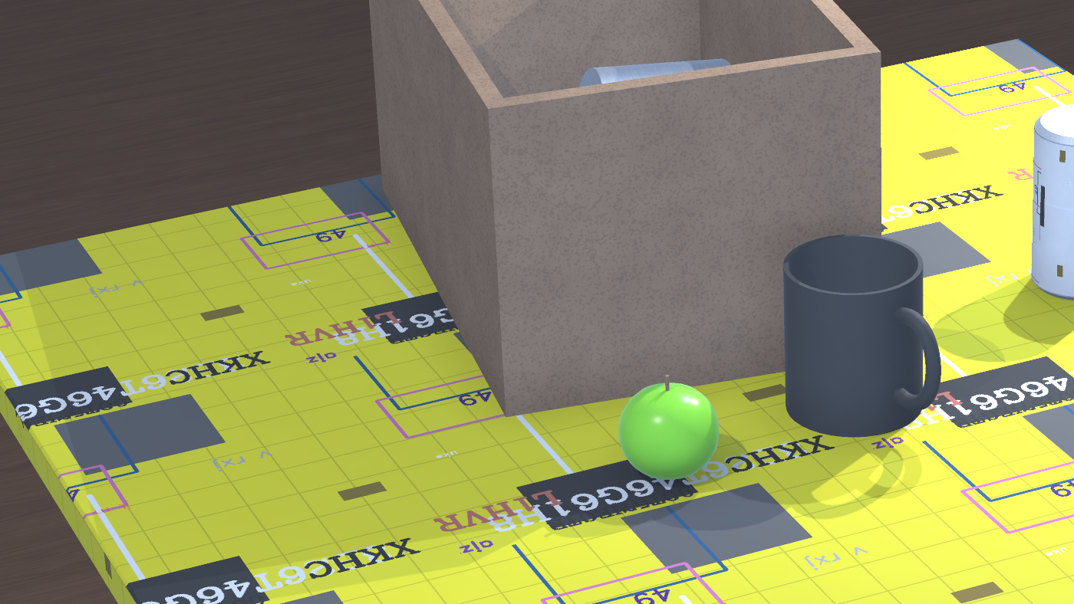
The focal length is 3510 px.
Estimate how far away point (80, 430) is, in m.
2.309
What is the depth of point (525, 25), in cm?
258.6
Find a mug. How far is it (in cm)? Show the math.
Location: (857, 336)
Edge pixels: (860, 234), (864, 436)
Apparent size = √((864 - 860)² + (436 - 234)²) = 202 px
Actual size ≈ 13.5 cm
Distance = focal length · actual size / apparent size = 3510 · 13.5 / 202 = 234.6 cm
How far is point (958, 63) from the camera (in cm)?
279.3
